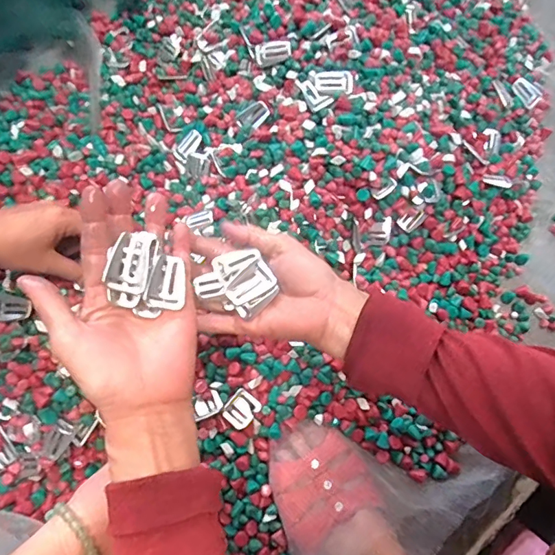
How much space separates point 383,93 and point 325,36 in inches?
3.54

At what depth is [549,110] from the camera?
0.598 meters

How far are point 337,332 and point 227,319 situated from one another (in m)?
0.088

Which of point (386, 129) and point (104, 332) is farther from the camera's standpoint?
point (386, 129)

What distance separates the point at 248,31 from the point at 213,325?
354 millimetres

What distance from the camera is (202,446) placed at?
0.473 meters

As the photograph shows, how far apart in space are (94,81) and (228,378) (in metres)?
0.402

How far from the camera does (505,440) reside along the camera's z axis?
30.5 centimetres

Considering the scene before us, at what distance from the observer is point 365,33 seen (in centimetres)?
50.9

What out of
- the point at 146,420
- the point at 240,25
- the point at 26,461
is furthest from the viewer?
the point at 240,25

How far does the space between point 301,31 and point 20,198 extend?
1.220 ft

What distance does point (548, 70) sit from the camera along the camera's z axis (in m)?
0.610

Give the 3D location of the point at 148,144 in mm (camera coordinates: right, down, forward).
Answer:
(-161, -166, 572)

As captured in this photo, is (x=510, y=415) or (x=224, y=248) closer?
(x=510, y=415)

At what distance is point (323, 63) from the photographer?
0.498 metres

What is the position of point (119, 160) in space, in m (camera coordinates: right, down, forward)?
(-0.192, -0.142, 0.554)

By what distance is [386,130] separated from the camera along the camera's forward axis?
0.501 metres

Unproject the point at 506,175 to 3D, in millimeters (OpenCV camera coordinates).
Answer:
(279, -124, 557)

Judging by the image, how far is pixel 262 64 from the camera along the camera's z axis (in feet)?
1.706

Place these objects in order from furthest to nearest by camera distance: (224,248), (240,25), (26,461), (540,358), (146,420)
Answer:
(240,25) → (26,461) → (224,248) → (540,358) → (146,420)

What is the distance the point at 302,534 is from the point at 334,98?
17.69 inches

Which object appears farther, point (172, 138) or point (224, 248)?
point (172, 138)

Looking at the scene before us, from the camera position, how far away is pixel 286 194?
1.648ft
